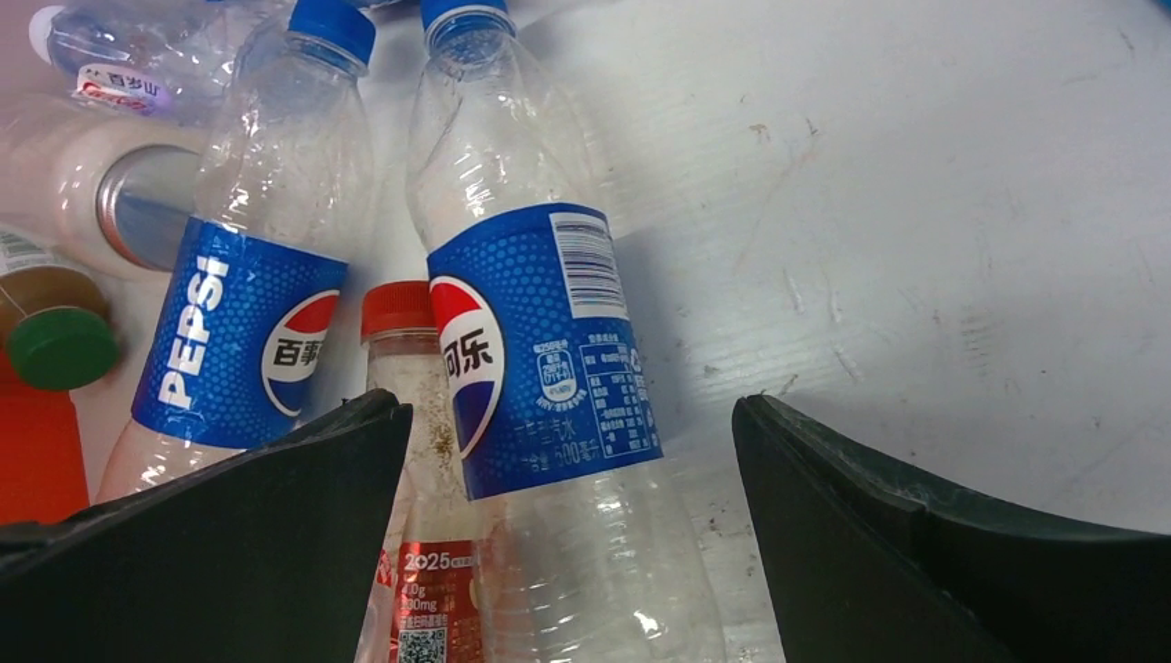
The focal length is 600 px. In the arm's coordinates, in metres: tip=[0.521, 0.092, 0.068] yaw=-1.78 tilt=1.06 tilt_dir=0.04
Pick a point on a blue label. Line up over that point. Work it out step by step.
Blue label: pixel (554, 421)
Where the gripper would land: (573, 404)
Offset right in the image ≈ -0.004 m
Offset up in the image ≈ -0.004 m
Image right, in the arm's axes = (cos(yaw), sin(yaw)) = (cos(-1.78), sin(-1.78)) = (-0.208, -0.978)
Image up, in the arm's axes = (-sin(yaw), cos(yaw)) = (0.978, -0.208)
Move = offset right × image right + offset up × image up = -0.004 × (-0.208, -0.978) + (-0.004) × (0.978, -0.208) = (-0.003, 0.005) m
New position = tip + move = (0.521, 0.092) + (-0.003, 0.005) = (0.518, 0.097) m
Length of the move = √((-0.003)² + 0.005²) = 0.006 m
Lined up before moving (within 0.02 m)? 0.006 < 0.02, so yes
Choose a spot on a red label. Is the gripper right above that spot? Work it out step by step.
Red label: pixel (437, 636)
Where the gripper would land: (573, 404)
Offset right in the image ≈ -0.045 m
Offset up in the image ≈ -0.064 m
Image right, in the arm's axes = (cos(yaw), sin(yaw)) = (cos(-1.78), sin(-1.78)) = (-0.208, -0.978)
Image up, in the arm's axes = (-sin(yaw), cos(yaw)) = (0.978, -0.208)
Move = offset right × image right + offset up × image up = -0.045 × (-0.208, -0.978) + (-0.064) × (0.978, -0.208) = (-0.053, 0.057) m
New position = tip + move = (0.521, 0.092) + (-0.053, 0.057) = (0.468, 0.149) m
Length of the move = √((-0.053)² + 0.057²) = 0.078 m
Lined up (within 0.02 m)? 0.078 ≥ 0.02, so no
